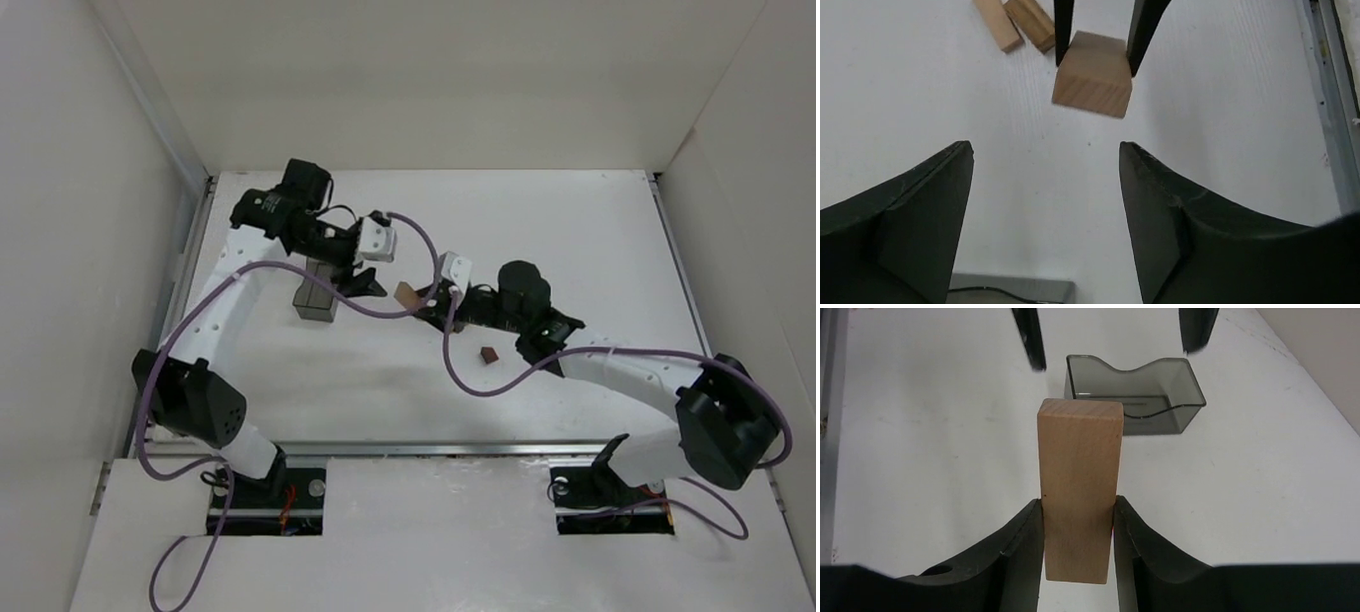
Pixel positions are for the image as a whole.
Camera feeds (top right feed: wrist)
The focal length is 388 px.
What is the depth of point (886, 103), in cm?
44.2
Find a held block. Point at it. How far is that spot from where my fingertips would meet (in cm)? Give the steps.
Where the fingertips would meet: pixel (1042, 151), depth ≈ 14.9 cm
Held block: pixel (1091, 72), depth ≈ 15.7 cm
Ahead = object depth − fingertip depth = 15.7 − 14.9 = 0.8 cm
Right of the fingertips ≈ 2.0 cm
Down from the fingertips ≈ -3.1 cm
Distance = √(ahead² + right² + down²) = √(0.8² + 2.0² + (-3.1)²) = 3.8 cm
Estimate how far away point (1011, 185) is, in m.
0.404
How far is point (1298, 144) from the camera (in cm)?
35.4
